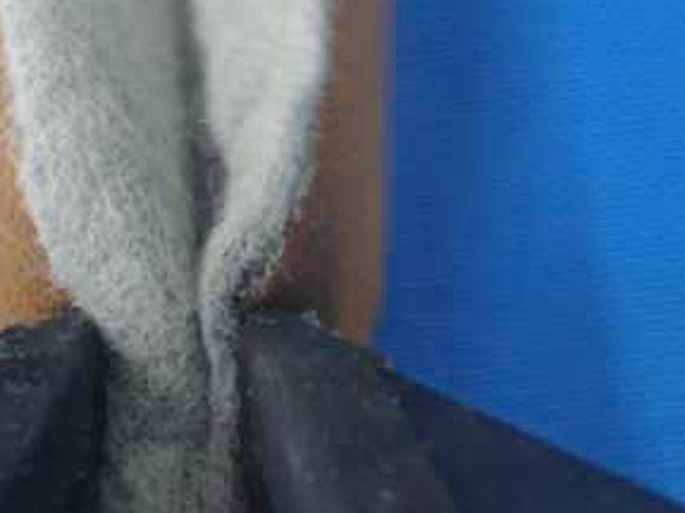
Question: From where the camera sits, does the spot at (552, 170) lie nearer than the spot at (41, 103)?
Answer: no

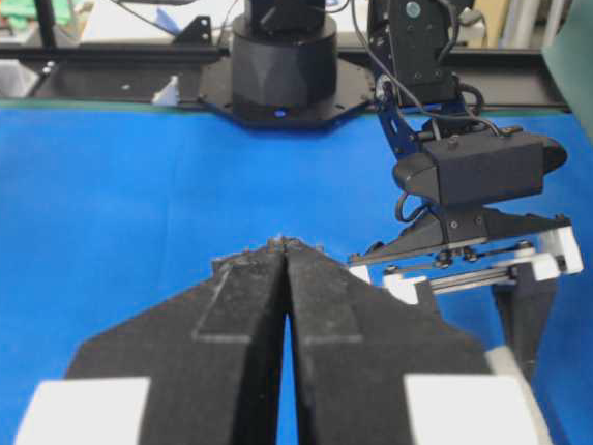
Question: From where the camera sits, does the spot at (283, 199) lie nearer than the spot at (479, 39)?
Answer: yes

